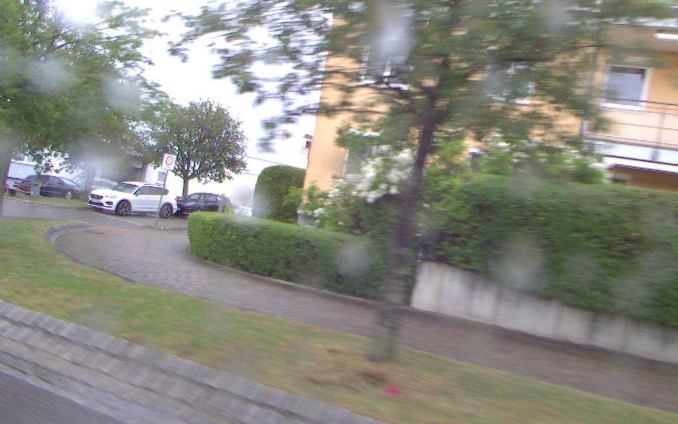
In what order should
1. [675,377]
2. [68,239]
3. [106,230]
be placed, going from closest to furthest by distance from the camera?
[675,377], [68,239], [106,230]

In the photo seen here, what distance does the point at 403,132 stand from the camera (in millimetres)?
6568

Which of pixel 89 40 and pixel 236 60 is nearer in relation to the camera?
pixel 236 60

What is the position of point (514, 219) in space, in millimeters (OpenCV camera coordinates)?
(2714, 108, 8582)

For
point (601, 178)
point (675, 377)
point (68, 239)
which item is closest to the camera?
point (675, 377)

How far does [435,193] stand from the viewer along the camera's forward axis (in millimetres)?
10471

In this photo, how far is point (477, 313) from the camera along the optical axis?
9330 millimetres

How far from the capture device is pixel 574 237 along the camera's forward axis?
26.3 ft

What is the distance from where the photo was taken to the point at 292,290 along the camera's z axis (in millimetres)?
10678

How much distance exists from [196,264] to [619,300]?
8.93m

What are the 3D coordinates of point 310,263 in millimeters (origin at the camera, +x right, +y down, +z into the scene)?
(-526, 938, 10889)

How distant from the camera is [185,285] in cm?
994

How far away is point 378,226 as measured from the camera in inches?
397

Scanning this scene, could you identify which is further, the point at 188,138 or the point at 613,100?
the point at 188,138

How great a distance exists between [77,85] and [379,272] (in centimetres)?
541

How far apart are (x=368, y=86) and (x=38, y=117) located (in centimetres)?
648

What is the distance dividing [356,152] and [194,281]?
13.2 feet

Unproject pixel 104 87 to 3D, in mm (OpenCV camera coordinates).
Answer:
(-3032, -1550, 7624)

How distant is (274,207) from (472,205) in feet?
47.0

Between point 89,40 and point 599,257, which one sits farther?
point 89,40

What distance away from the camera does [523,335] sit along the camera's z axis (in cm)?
870

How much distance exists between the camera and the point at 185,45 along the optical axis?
528 centimetres

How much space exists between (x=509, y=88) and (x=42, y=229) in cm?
1284
